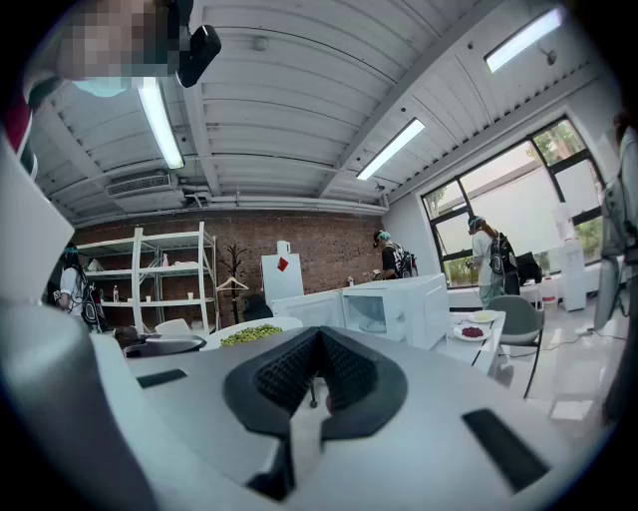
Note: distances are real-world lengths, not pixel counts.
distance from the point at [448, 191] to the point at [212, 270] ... 13.7 ft
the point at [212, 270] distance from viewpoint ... 6.4 ft
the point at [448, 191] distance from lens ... 6.9 ft
